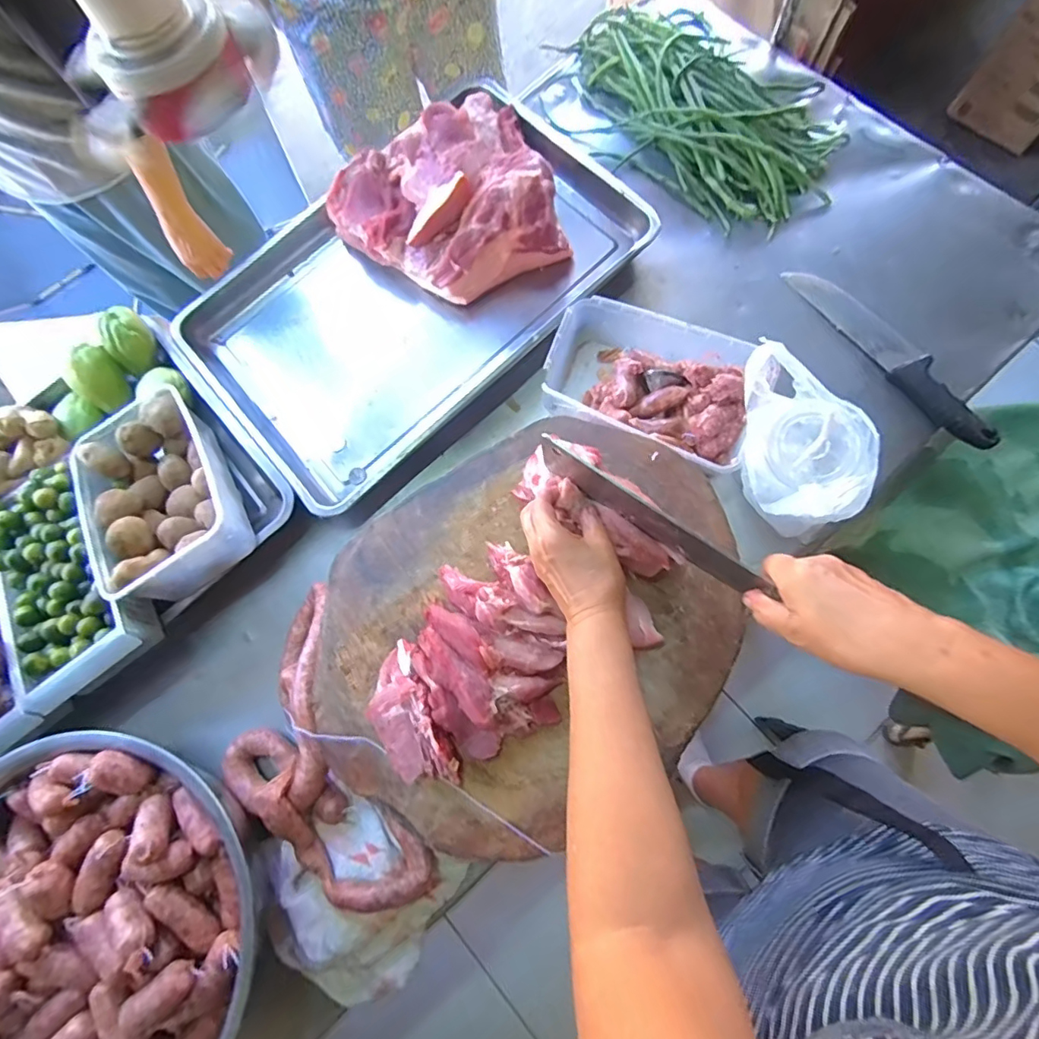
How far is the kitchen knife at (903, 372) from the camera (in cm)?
66.0
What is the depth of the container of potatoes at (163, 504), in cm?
63.6
